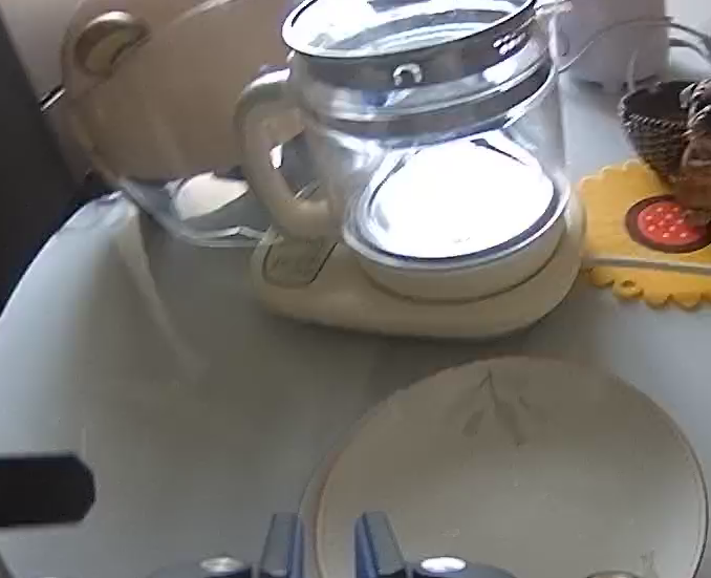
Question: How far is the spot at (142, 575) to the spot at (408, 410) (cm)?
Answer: Best guess: 18.5 centimeters.

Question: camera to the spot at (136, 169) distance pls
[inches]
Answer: Roughly 24.5 inches from the viewpoint.

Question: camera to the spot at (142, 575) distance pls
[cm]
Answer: Looks like 42.3 centimeters.

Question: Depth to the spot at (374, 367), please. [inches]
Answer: Looks like 20.2 inches.

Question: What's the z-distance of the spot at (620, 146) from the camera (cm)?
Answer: About 65.0 centimeters from the camera.

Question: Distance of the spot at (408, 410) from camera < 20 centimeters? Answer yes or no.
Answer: no

